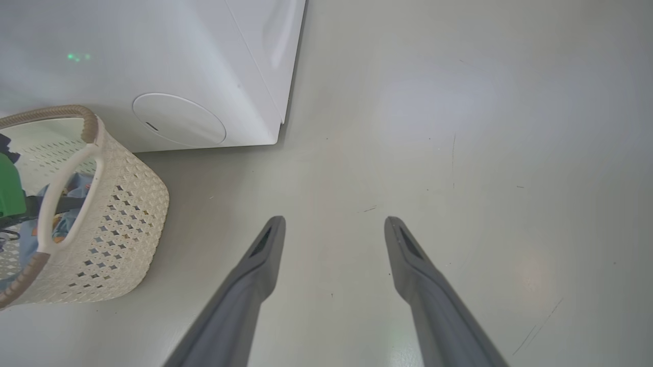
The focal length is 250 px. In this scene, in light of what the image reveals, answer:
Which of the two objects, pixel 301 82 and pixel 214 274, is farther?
pixel 301 82

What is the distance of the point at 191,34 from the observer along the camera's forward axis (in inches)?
8.08

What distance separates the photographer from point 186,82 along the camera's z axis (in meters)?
0.26

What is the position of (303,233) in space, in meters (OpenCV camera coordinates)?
(-0.029, 0.063, 0.314)

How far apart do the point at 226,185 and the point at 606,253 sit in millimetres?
459

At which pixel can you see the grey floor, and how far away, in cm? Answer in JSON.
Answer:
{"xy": [408, 128], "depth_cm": 35.4}

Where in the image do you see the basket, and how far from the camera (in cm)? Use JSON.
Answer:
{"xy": [130, 204], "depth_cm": 28.9}

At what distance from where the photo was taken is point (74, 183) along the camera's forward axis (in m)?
0.38

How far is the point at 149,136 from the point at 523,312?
49.7cm

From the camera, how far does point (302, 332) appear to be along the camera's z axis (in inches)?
10.45

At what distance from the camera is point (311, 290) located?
0.28m

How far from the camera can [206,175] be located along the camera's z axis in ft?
1.26

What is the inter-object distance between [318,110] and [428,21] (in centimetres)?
26.3

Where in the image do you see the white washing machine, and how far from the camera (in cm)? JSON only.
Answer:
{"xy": [168, 56], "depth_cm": 22.7}

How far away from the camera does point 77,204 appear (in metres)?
0.33

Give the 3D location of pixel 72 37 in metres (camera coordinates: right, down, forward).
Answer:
(-0.226, -0.129, 0.208)

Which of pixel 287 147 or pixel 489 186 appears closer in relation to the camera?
pixel 489 186

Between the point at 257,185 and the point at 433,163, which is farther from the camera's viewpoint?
the point at 257,185

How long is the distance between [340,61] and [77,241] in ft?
1.40

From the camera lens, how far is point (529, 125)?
1.052 ft
